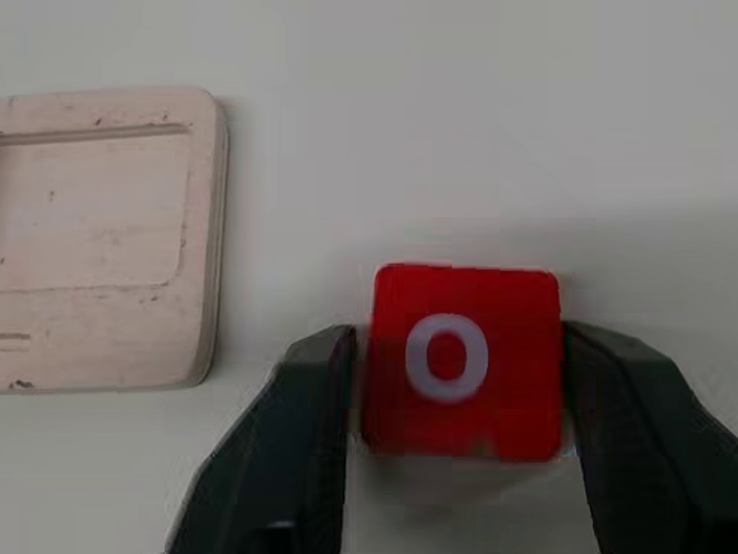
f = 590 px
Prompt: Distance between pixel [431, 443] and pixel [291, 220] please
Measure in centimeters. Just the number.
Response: 5.5

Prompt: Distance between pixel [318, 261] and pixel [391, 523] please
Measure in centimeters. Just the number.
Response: 5.1

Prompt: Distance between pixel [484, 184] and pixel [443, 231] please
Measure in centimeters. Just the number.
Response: 1.3

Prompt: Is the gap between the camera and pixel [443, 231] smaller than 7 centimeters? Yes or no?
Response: no

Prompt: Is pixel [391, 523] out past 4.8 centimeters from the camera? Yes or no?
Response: yes

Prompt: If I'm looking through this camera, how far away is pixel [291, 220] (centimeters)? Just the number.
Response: 12.3

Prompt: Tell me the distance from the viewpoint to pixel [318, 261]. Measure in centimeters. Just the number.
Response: 11.9

